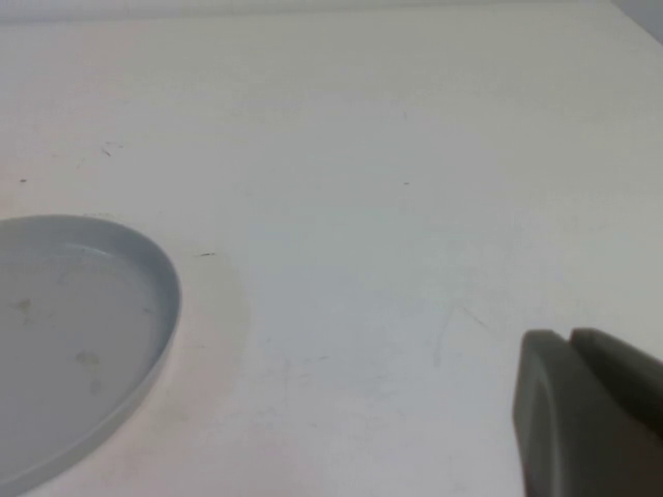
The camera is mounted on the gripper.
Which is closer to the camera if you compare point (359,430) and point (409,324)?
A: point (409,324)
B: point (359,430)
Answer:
B
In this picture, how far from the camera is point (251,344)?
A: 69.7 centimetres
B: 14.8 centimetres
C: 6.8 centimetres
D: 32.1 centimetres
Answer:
D
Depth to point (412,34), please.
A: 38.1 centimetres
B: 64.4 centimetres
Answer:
B
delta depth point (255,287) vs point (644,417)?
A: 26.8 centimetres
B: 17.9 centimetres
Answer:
A
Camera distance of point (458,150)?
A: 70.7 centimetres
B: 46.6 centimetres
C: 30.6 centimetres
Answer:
B
